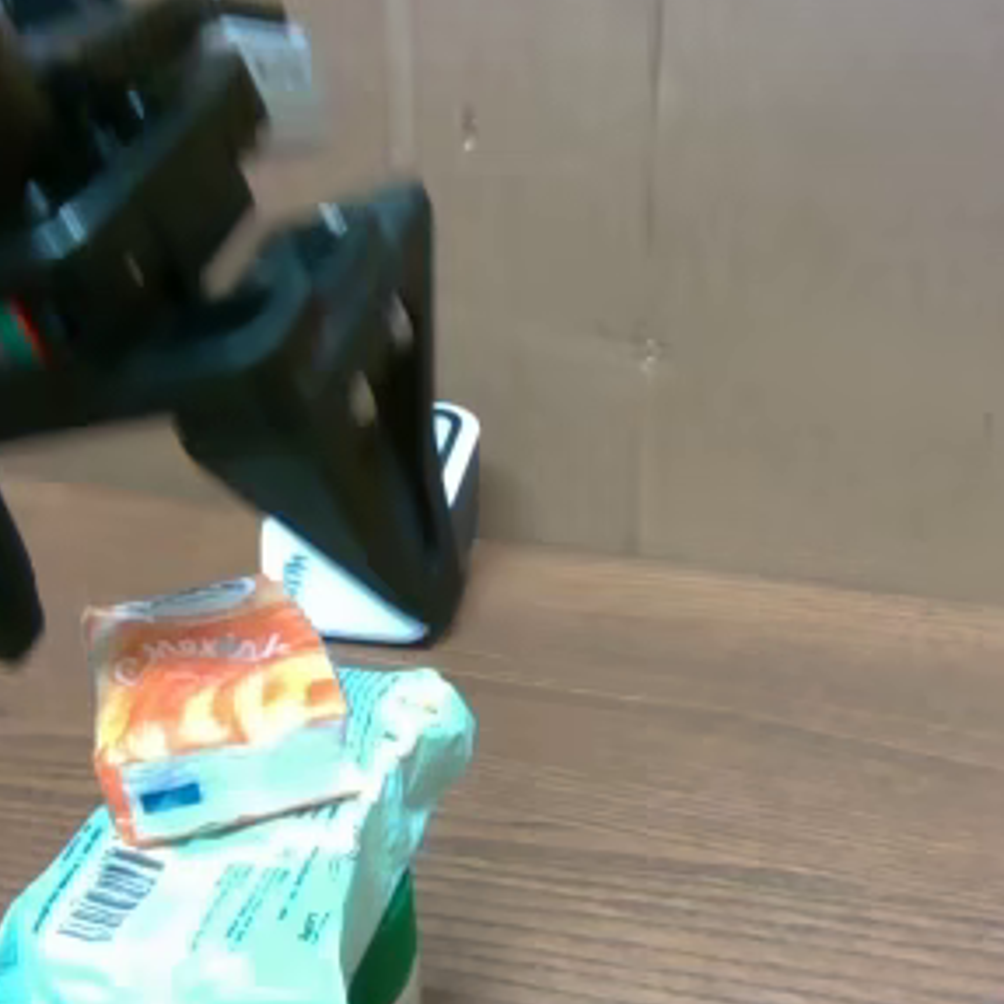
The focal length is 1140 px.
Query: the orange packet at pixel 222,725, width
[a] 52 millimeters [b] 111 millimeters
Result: a
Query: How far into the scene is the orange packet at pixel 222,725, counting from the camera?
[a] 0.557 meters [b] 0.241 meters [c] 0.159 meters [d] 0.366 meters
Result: b
